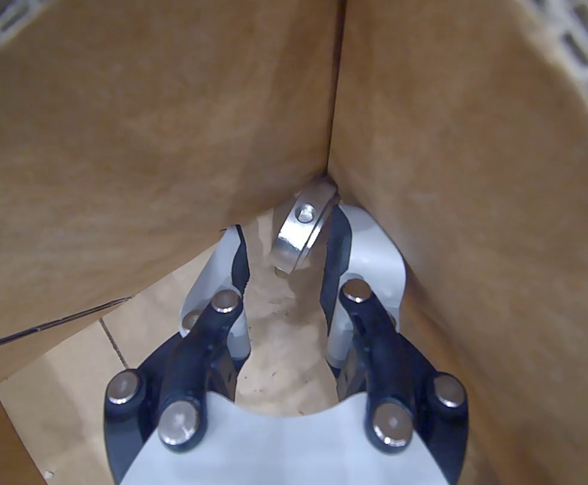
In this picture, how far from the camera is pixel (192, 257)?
0.183 metres

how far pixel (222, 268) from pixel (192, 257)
0.087 metres

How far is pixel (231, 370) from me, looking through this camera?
0.088 metres

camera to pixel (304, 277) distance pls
0.181 metres

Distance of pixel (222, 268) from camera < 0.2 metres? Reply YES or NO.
YES

